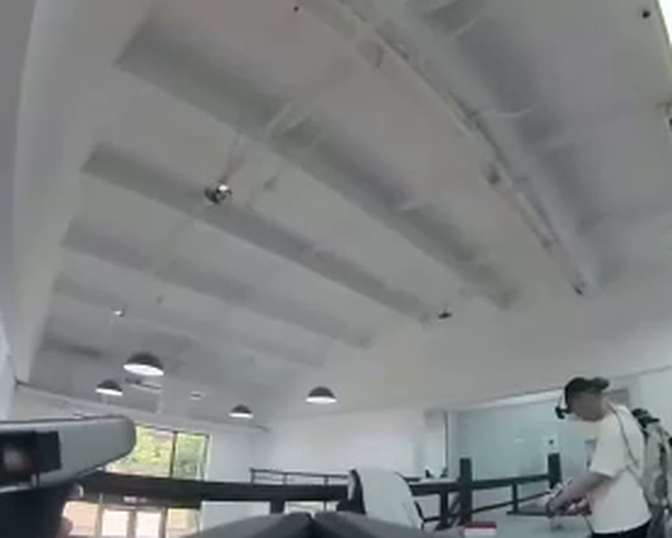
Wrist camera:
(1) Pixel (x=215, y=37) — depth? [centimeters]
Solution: I'd estimate 234.2 centimeters.
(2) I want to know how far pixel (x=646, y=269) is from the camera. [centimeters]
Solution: It's roughly 406.2 centimeters from the lens.
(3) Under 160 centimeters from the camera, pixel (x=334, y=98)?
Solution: Nope.
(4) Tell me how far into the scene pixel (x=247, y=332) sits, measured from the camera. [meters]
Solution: Depth: 6.475 meters.
